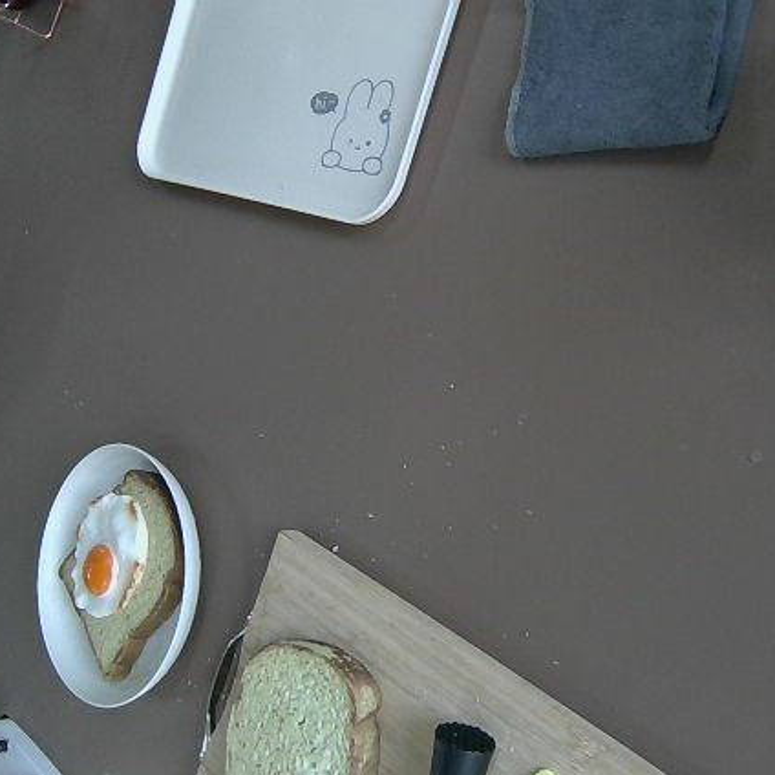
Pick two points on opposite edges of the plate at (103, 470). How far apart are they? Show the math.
Real size ≈ 19.8 cm
Edges: (109, 707), (128, 444)
Size in the image = √((128 - 109)² + (707 - 444)²) = 264 px
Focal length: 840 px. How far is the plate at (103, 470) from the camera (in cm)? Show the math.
Depth = focal length × real size / size in the image = 840 × 19.8 / 264 = 63.0 cm
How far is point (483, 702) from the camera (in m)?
0.448
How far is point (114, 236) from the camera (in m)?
0.745
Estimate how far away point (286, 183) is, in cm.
61.1
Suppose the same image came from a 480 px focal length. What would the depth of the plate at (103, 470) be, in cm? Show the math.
Depth = focal length × real size / size in the image = 480 × 19.8 / 264 = 36.0 cm
